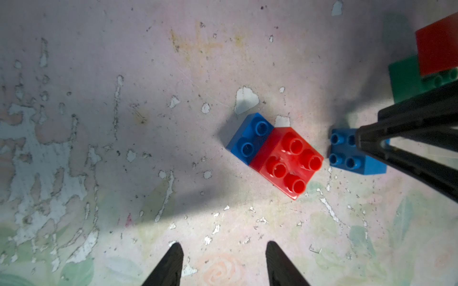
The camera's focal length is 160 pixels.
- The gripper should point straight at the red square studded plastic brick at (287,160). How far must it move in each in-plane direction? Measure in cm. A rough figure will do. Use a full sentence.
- In the wrist camera view, aligning the jaws with the red square studded plastic brick at (287,160) takes a move of 4 cm to the right and 4 cm up.
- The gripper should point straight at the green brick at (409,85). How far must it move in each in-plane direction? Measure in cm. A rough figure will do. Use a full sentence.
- In the wrist camera view, aligning the jaws with the green brick at (409,85) takes a move of 15 cm to the right and 8 cm up.
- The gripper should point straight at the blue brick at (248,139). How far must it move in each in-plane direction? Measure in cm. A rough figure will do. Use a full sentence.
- In the wrist camera view, aligning the jaws with the blue brick at (248,139) takes a move of 2 cm to the right and 5 cm up.
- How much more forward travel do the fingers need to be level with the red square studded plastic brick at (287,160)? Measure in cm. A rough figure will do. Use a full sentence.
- For the fingertips to be even with the red square studded plastic brick at (287,160), the arm must advance 2 cm.
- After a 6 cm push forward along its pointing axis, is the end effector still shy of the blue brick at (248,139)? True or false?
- false
